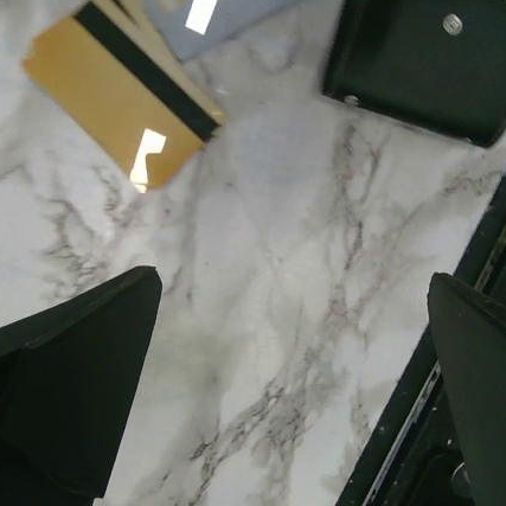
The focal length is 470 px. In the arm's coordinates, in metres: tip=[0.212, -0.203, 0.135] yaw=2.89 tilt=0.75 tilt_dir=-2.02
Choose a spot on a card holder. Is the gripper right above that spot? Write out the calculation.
Card holder: pixel (433, 52)
Spot straight below the gripper: (259, 231)
Error right in the picture ≈ 0.090 m
Error up in the picture ≈ 0.095 m
Picture right, in the arm's axes = (cos(yaw), sin(yaw)) = (cos(2.89), sin(2.89)) = (-0.969, 0.249)
Picture up, in the arm's axes = (-sin(yaw), cos(yaw)) = (-0.249, -0.969)
Move = error right × picture right + error up × picture up = 0.090 × (-0.969, 0.249) + 0.095 × (-0.249, -0.969) = (-0.111, -0.070) m
Target = tip + move = (0.212, -0.203) + (-0.111, -0.070) = (0.101, -0.273) m
Distance to move = √((-0.111)² + (-0.070)²) = 0.131 m
Lined up (within 0.02 m)? 0.131 ≥ 0.02, so no
